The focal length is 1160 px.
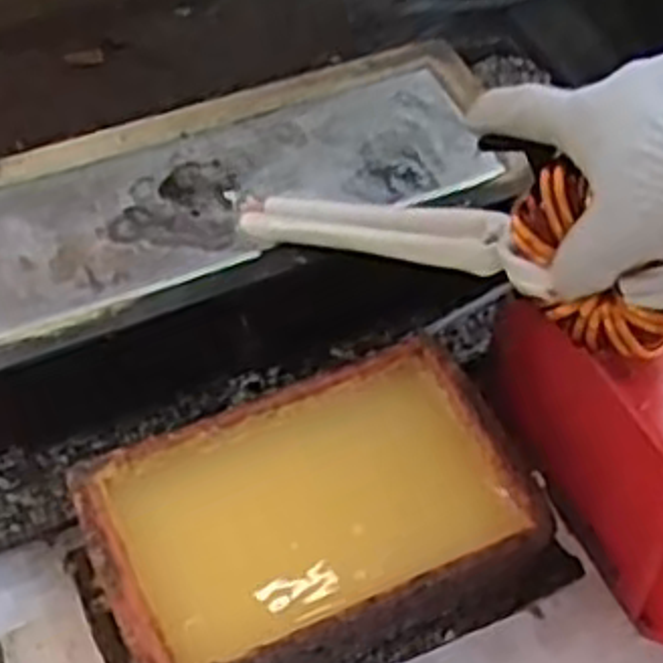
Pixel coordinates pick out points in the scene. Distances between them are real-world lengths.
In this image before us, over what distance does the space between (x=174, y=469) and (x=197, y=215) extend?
0.153 m

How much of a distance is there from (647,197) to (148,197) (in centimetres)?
32.1

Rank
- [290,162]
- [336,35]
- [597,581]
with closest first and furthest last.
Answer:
[597,581] → [290,162] → [336,35]

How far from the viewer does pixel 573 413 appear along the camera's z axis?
1.890ft

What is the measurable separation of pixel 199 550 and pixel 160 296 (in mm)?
136

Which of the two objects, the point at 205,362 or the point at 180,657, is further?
the point at 205,362

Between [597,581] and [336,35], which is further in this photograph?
[336,35]

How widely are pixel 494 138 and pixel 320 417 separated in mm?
166

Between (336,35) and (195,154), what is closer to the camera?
(195,154)

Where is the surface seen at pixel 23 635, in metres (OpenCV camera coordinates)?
(-0.151, 0.150, 0.578)

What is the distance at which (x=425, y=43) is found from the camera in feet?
2.400

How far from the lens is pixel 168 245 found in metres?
0.631

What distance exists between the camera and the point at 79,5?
35.20 inches

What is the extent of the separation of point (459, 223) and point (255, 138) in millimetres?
164

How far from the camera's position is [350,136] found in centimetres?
68.8

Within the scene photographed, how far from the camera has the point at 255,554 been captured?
0.547 m

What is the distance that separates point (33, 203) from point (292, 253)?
0.475ft

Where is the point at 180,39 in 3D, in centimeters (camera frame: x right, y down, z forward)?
(-10.7, -21.0, 87.5)

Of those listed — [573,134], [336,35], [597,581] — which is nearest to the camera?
[573,134]

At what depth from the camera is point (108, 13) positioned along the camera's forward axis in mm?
889

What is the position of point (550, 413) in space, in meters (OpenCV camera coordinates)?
(0.115, 0.043, 0.598)

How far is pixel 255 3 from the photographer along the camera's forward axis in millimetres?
910

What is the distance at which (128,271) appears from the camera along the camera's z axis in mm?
619
